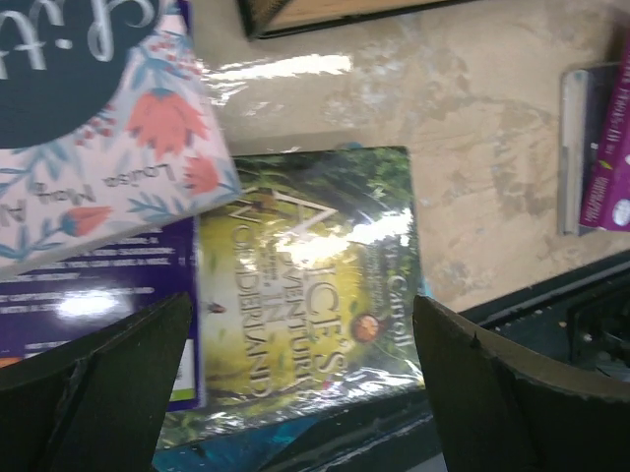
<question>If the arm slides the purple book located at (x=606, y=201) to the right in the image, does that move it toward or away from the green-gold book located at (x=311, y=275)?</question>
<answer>away from</answer>
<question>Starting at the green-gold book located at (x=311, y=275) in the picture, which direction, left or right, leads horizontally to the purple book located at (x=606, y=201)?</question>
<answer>right</answer>
